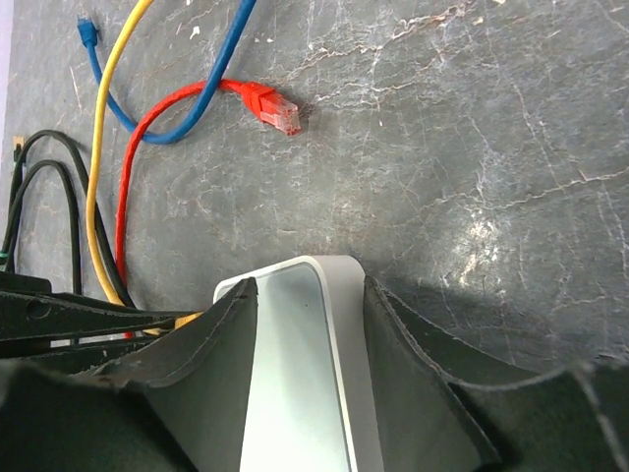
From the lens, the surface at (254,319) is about 13cm away.
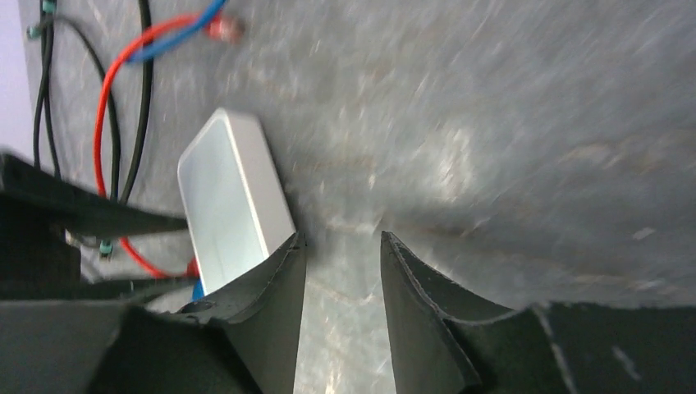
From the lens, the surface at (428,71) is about 14cm away.
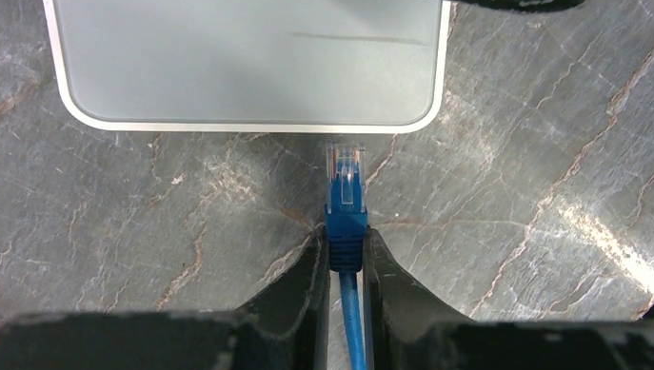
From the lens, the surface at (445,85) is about 14cm away.
